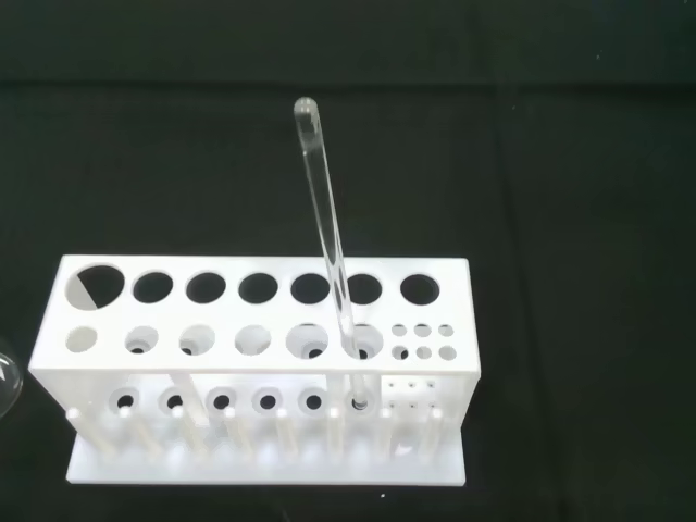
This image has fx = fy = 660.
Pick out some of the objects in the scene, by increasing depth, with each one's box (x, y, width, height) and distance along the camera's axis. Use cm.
- glass stirring rod: [294, 98, 74, 312], 21.3 cm
- clear glass container: [0, 338, 24, 81], 41.8 cm

